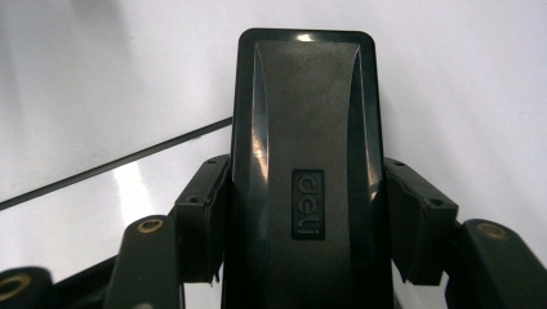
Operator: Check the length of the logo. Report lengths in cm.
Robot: About 1.9 cm.
